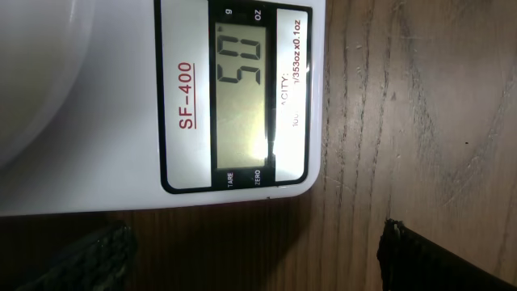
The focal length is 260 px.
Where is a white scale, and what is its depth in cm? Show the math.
Location: (183, 128)
Endpoints: (60, 107), (321, 107)
Size in the image = 321 - 60 = 261 px
Physical size ≈ 9.0 cm
Distance from the camera = focal length · physical size / size in the image = 260 · 9.0 / 261 = 9.0 cm
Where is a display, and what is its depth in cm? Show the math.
Location: (239, 39)
Endpoints: (240, 25), (242, 166)
Size in the image = √((242 - 240)² + (166 - 25)²) = 141 px
Physical size ≈ 5.1 cm
Distance from the camera = focal length · physical size / size in the image = 260 · 5.1 / 141 = 9.4 cm
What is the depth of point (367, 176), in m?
0.129
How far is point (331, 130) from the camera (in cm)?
12.3
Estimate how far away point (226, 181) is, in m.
0.098
